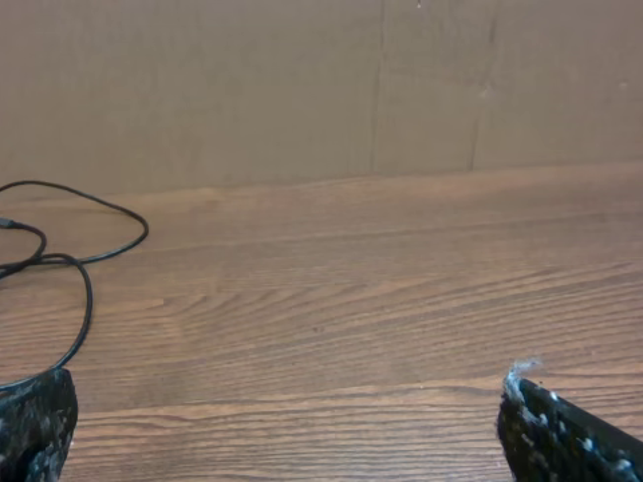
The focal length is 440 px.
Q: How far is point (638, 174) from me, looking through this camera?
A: about 62.0 cm
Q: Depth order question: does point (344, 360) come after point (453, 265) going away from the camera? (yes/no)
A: no
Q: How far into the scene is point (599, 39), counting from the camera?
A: about 58.3 cm
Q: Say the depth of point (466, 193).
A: about 57.8 cm
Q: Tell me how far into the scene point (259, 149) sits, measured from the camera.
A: about 59.5 cm
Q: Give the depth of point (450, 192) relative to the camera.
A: about 58.3 cm
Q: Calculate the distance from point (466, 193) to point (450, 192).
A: about 2.0 cm
